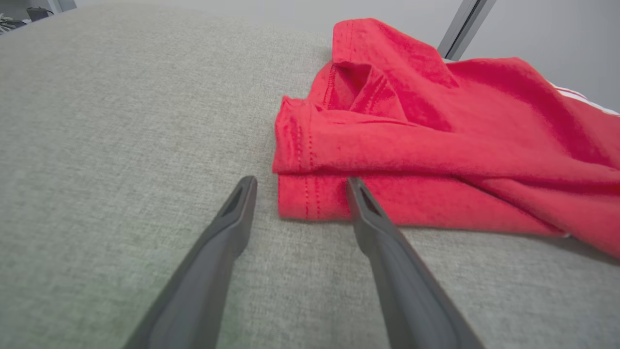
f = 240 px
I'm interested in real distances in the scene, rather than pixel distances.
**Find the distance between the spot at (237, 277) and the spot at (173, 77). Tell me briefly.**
approx 5.9 inches

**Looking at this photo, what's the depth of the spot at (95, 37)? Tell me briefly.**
8.0 inches.

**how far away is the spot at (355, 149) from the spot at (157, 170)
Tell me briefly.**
Roughly 3.7 inches.

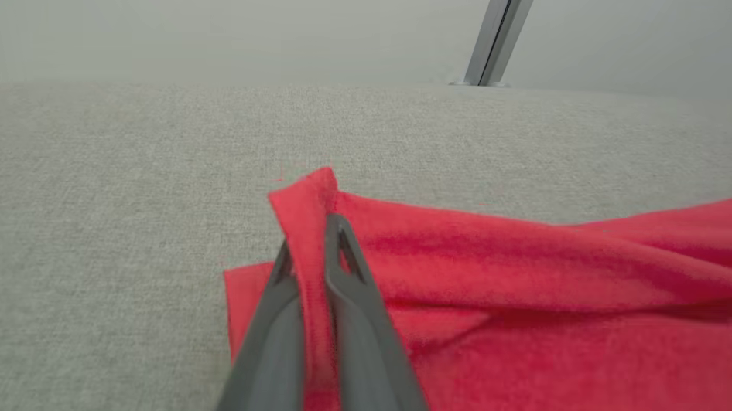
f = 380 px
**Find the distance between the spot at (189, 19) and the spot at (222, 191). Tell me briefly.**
approx 18.7 inches

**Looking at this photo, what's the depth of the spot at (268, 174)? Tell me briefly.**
8.2 inches.

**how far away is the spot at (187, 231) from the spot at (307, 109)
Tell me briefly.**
Roughly 5.6 inches.

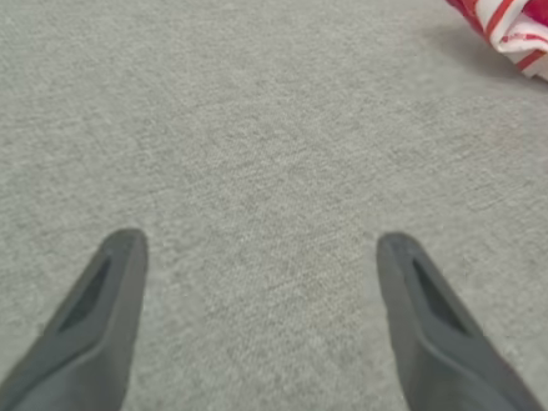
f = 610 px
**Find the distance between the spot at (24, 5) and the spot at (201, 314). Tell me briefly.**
approx 6.0 inches

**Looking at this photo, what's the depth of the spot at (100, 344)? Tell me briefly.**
3.1 inches.

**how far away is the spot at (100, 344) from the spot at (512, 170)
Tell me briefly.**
Roughly 6.1 inches.

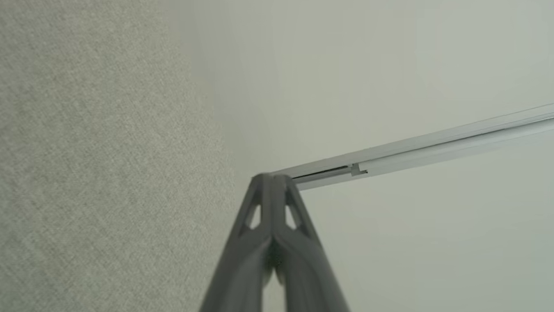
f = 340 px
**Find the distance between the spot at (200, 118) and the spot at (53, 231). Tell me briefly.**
approx 7.9 inches

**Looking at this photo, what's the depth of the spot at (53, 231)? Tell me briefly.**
6.3 inches.

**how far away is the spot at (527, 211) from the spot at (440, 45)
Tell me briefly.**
Roughly 13.7 inches.

